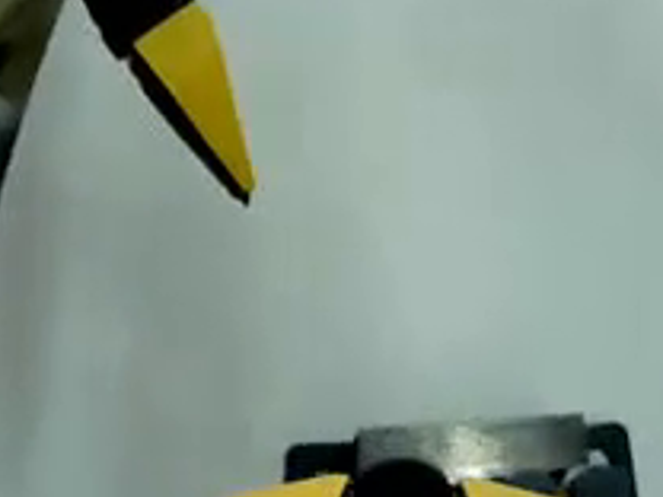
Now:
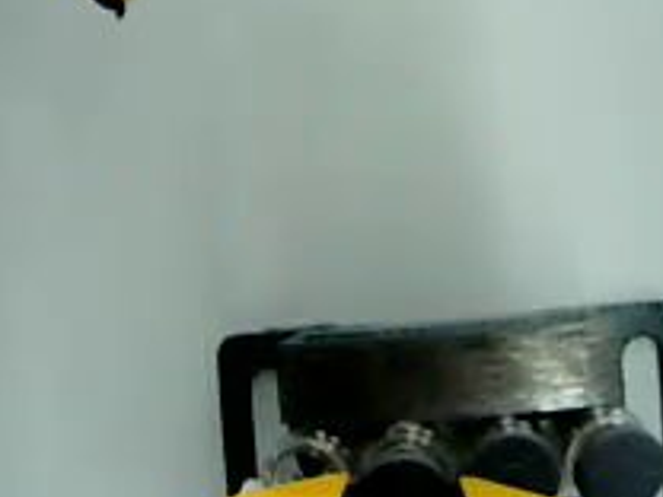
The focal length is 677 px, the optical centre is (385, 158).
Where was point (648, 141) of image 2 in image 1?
[594, 318]
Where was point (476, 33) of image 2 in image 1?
[475, 244]
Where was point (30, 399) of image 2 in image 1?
[104, 492]
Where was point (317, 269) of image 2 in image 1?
[359, 400]
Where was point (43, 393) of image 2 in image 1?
[117, 487]
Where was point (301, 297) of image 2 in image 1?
[346, 420]
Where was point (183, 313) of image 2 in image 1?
[251, 429]
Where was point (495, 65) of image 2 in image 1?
[488, 266]
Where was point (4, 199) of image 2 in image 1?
[95, 332]
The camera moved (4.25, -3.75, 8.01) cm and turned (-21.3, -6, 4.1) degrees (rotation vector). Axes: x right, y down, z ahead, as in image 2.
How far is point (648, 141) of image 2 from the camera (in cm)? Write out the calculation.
Match in image 1: (594, 318)
Lens distortion: too large to triangulate
Depth ≈ 19.9 cm
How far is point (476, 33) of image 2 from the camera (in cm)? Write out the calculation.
Match in image 1: (475, 244)
Lens distortion: small
Without the rotation = (475, 244) rotated by (21.3, 6, -4.1) degrees = (549, -22)
Shift in x = 549 − 476 = 73 px
Pixels from centre = 549 − 385 = 164 px
Depth = (focal length × move right − pixels from centre × move ahead) ÷ shift = (677 × 4.25 − 164 × 8.01) ÷ 73 = (2877.25 − 1313.64) ÷ 73 = 1563.61 ÷ 73 = 21.4 cm
